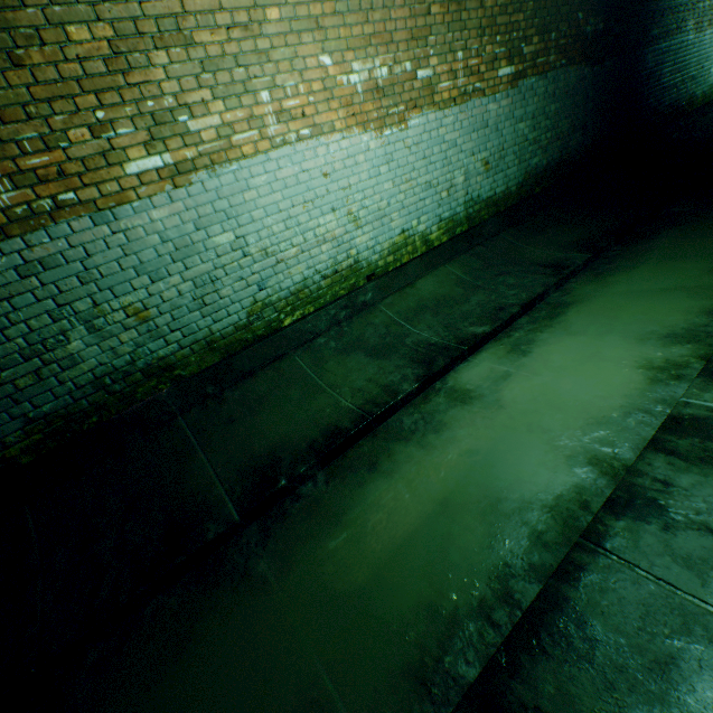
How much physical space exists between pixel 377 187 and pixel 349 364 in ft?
7.21

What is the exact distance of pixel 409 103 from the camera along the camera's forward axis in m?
4.27

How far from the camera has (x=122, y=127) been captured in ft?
9.20

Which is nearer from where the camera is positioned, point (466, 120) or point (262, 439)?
point (262, 439)

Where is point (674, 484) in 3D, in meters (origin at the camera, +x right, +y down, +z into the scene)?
(1.59, 0.64, 1.80)

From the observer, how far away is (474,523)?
2.09 meters

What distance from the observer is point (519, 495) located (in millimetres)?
2150

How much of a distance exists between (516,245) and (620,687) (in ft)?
16.8

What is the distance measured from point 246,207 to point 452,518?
3.23 meters

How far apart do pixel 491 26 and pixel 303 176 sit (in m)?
3.48

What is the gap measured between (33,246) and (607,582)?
409cm

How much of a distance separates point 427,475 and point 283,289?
8.07ft

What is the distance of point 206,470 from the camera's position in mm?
2996

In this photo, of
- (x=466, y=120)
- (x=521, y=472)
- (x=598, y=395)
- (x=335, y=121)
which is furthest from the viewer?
(x=466, y=120)

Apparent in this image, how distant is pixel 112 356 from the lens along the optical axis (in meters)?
3.13

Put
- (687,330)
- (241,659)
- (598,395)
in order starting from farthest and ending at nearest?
(687,330) → (598,395) → (241,659)

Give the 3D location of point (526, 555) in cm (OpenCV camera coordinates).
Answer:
(88, 102, 185)

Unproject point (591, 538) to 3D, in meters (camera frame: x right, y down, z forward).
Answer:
(1.12, 0.87, 1.70)

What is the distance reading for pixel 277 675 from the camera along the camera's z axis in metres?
1.72

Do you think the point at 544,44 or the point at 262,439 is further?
the point at 544,44

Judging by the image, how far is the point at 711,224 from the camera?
4.61 meters

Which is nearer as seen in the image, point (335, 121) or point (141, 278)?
point (141, 278)

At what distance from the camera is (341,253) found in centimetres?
422
